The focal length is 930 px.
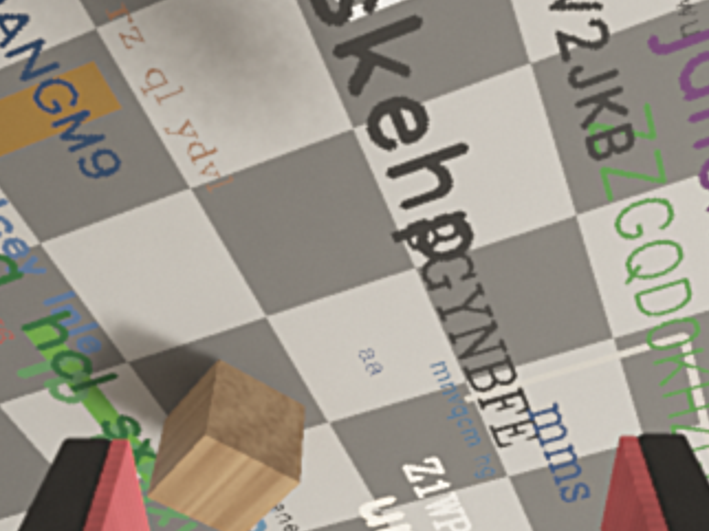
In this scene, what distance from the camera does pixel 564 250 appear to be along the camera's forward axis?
17.7cm

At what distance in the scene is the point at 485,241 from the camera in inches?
6.91

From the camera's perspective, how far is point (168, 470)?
181 millimetres

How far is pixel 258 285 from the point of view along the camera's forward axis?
0.596 ft

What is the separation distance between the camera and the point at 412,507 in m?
0.219

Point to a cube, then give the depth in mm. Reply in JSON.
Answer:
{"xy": [230, 450], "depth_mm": 177}
